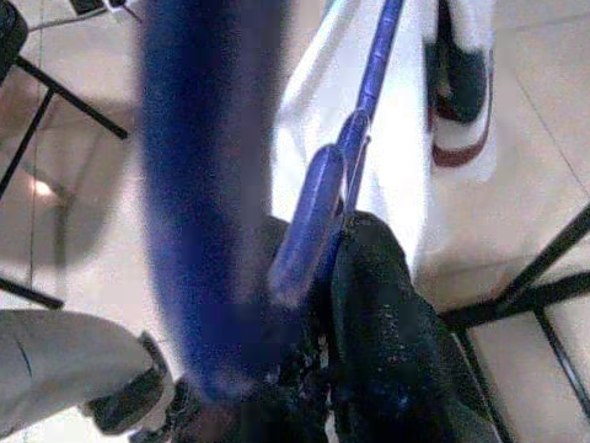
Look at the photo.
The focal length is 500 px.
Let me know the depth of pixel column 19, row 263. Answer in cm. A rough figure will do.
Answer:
95 centimeters
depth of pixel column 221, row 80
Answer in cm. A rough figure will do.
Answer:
8 centimeters
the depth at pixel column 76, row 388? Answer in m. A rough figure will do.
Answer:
0.43 meters
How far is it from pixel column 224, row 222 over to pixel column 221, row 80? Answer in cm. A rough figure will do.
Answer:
2 centimeters
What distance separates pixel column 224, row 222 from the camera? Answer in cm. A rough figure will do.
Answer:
8 centimeters
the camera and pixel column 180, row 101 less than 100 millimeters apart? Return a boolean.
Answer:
true
